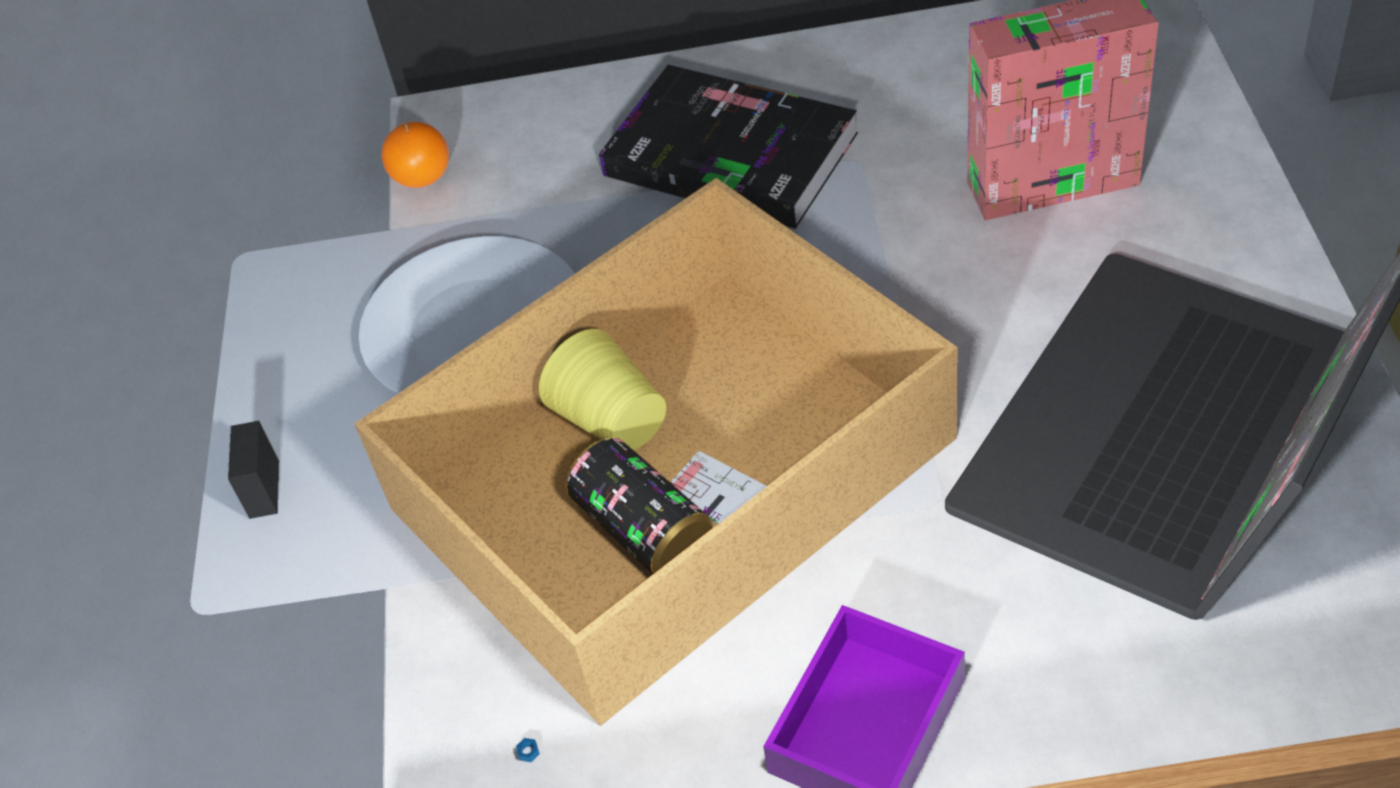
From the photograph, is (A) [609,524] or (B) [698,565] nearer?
(B) [698,565]

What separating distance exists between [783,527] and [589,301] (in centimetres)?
29.6

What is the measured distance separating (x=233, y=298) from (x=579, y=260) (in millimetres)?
350

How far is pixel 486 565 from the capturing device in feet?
4.24

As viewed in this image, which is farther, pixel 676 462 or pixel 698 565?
pixel 676 462

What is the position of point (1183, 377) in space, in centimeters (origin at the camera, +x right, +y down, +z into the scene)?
(42.0, -1.4, 144.6)

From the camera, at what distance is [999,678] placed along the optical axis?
4.239 ft

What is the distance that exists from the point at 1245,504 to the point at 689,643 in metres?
0.47

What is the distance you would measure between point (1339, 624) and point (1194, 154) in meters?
0.54

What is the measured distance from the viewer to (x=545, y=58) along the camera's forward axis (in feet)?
6.36

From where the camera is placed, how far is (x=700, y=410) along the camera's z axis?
4.910 ft

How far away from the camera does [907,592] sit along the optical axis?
4.436 ft

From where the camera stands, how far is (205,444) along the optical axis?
2753 millimetres

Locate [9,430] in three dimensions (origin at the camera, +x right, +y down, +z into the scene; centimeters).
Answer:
(-117.1, 6.2, 282.4)

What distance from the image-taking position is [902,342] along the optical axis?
1.41 meters

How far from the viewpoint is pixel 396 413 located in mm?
1395

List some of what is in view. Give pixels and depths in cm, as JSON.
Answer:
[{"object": "book", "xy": [730, 142], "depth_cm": 168.4}, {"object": "can", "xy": [635, 503], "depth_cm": 135.7}]

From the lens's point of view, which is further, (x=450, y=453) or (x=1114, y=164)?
(x=1114, y=164)
